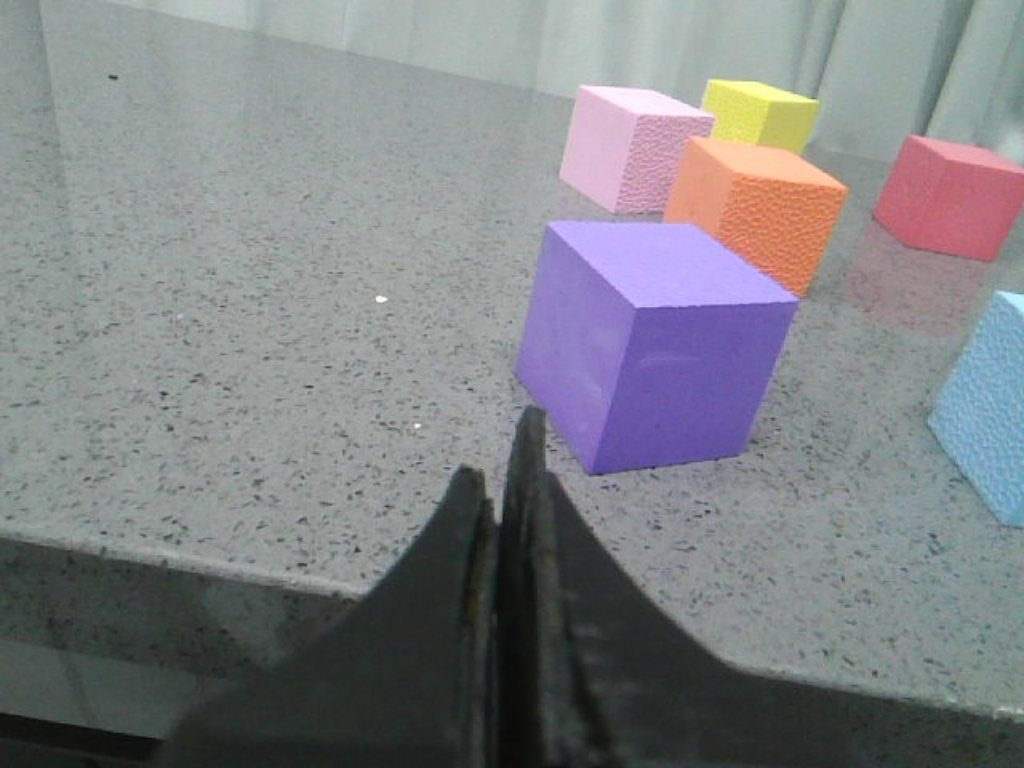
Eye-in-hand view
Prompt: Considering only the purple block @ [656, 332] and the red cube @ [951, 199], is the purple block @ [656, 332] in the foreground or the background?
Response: The foreground

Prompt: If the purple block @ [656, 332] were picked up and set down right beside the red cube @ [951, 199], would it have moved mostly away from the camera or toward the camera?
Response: Away from the camera

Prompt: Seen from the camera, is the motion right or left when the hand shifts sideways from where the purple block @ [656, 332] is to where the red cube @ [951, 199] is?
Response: Right

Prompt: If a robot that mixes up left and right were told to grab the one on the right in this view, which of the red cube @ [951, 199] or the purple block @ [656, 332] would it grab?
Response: The purple block

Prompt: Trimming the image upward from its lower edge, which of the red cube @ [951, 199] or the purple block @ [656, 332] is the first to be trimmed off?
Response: The purple block

